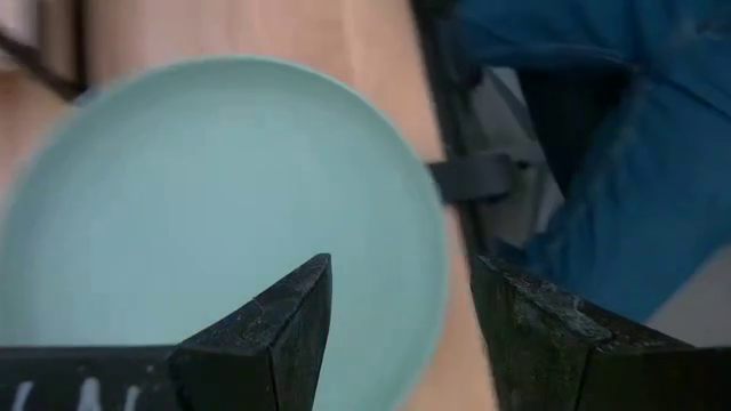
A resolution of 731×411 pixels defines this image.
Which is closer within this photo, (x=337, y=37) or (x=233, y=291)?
(x=233, y=291)

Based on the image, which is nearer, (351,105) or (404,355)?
(404,355)

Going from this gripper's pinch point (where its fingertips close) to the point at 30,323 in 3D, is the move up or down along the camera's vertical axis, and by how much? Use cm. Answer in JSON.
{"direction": "down", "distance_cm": 3.0}

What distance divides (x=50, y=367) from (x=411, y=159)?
190mm

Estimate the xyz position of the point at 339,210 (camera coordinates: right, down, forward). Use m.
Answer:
(-0.016, 0.001, 0.208)

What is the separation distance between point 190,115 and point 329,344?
14.1 centimetres

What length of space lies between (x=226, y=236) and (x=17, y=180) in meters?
0.091

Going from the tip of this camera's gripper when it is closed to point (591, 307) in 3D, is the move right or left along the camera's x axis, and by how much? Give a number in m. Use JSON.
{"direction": "right", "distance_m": 0.033}

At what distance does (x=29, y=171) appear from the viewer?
16.3 cm

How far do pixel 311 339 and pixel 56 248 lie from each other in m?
0.154

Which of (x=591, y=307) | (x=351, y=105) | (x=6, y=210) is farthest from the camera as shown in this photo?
(x=351, y=105)

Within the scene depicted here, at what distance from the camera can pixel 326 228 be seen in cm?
20.4

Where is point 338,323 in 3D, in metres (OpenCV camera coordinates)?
(-0.016, 0.060, 0.195)

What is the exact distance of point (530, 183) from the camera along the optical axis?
0.240 meters

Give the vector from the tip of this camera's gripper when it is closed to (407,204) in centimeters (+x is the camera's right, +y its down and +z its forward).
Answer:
(1.2, -2.2, 10.4)

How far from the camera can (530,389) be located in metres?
0.075

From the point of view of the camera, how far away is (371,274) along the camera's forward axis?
0.202m

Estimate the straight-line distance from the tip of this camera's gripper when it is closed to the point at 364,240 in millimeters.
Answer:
97

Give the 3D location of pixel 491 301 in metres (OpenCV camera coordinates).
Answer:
(0.030, 0.023, 0.091)

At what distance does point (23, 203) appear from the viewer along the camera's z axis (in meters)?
0.162

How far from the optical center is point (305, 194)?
0.678ft

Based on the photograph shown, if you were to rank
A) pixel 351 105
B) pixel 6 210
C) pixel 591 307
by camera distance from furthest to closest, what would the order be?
1. pixel 351 105
2. pixel 6 210
3. pixel 591 307

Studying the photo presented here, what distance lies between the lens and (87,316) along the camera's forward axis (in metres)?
0.176

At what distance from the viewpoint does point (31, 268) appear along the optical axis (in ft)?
0.528

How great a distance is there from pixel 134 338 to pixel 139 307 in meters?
0.014

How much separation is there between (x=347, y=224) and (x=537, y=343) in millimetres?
143
